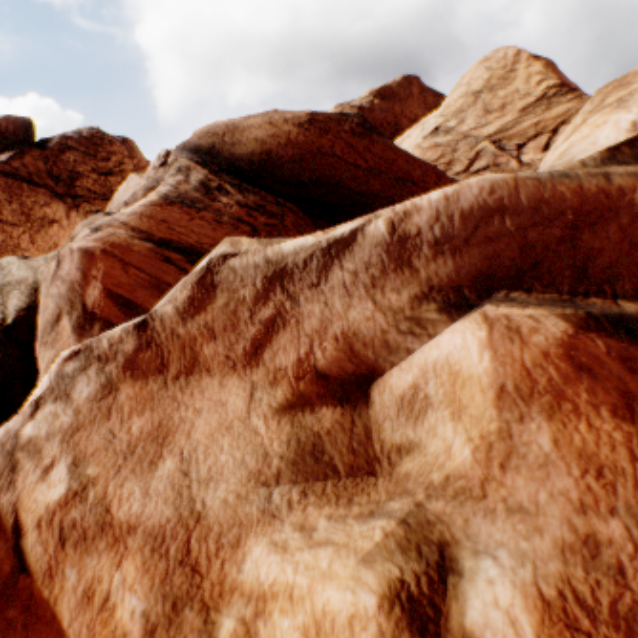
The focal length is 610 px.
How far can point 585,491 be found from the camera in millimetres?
3187

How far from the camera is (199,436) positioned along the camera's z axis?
4.94m

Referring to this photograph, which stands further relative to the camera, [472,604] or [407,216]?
[407,216]

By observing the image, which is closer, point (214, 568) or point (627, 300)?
point (627, 300)

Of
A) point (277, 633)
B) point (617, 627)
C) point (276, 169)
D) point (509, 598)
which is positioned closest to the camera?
point (617, 627)

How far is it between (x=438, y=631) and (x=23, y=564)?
3.27m

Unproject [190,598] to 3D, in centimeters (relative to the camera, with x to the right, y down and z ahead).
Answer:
(-87, 187, 400)

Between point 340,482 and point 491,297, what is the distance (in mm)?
1632

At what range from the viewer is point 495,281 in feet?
13.6

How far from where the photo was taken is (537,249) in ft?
13.2

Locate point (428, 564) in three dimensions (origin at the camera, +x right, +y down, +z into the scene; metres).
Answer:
(0.59, 1.35, 3.43)

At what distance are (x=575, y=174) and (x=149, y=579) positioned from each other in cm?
388

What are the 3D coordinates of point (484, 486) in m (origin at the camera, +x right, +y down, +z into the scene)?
(0.88, 0.91, 3.41)

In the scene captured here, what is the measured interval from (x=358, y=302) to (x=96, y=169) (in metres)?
37.4

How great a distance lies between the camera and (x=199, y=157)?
41.0ft

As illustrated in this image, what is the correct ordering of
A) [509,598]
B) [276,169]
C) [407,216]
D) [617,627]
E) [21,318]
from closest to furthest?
[617,627] < [509,598] < [407,216] < [276,169] < [21,318]

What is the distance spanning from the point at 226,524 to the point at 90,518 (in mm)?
1131

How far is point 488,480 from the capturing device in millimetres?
3407

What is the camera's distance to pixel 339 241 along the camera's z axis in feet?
15.8

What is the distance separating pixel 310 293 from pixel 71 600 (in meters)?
2.93

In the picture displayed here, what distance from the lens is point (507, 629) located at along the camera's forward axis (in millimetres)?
3103

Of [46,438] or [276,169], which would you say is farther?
[276,169]

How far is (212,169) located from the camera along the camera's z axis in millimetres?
12231
